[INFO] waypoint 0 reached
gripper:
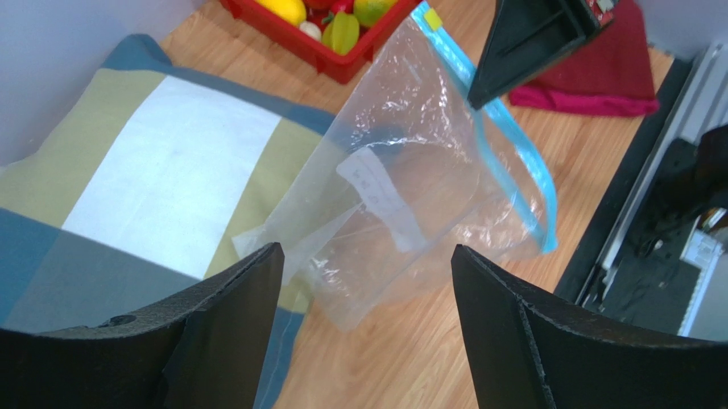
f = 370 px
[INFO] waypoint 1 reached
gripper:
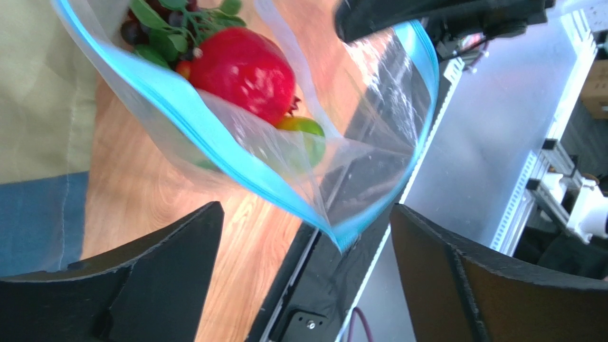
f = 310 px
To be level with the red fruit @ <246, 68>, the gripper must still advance 9.9 centimetres.
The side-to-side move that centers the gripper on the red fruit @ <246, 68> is 4.0 centimetres left.
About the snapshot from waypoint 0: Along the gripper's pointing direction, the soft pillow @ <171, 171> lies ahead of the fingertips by 17.6 centimetres.
